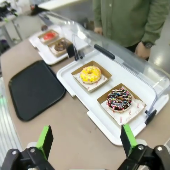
**How far into the scene is the black tray @ (34, 88), counting from the camera? Roughly is fine. Reply in plain English.**
The camera's distance to the black tray @ (34, 88) comes out to 62 centimeters.

**Could you tell me how far apart the point at (56, 97) and the black tray @ (34, 88) really are? Roughly is fine. Reply in plain English.**
Straight-line distance, the point at (56, 97) to the black tray @ (34, 88): 14 centimeters.

**How far is the yellow-iced donut @ (90, 74) from where the picture was taken? Roughly is fine. Reply in plain English.**
The estimated depth of the yellow-iced donut @ (90, 74) from the camera is 55 centimeters.

**From this vantage point, how far off is the point at (29, 57)? Roughly is fine. Reply in plain English.**
The point at (29, 57) appears at a camera distance of 80 centimeters.

